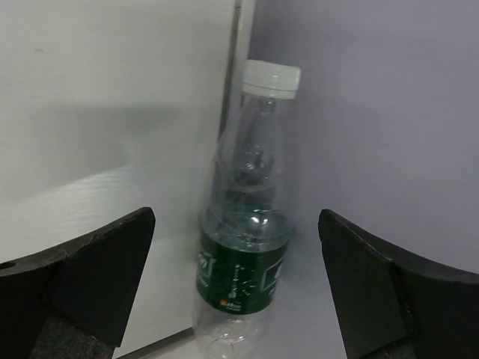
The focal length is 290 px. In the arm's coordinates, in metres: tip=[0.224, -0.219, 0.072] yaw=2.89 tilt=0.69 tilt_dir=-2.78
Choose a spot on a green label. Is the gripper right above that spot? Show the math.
Green label: at (236, 280)
Where the gripper would land: (185, 168)
Gap right in the picture: about 0.007 m
Gap up in the picture: about -0.062 m
Picture right, in the arm's axes = (cos(yaw), sin(yaw)) = (cos(2.89), sin(2.89)) = (-0.969, 0.249)
Picture up, in the arm's axes = (-sin(yaw), cos(yaw)) = (-0.249, -0.969)
Move = gap right * picture right + gap up * picture up = 0.007 * (-0.969, 0.249) + (-0.062) * (-0.249, -0.969) = (0.009, 0.062) m
Goal = tip + move = (0.224, -0.219) + (0.009, 0.062) = (0.233, -0.157) m
Distance to move = sqrt(0.009^2 + 0.062^2) = 0.063 m
Lined up (within 0.02 m)? 0.063 >= 0.02, so no
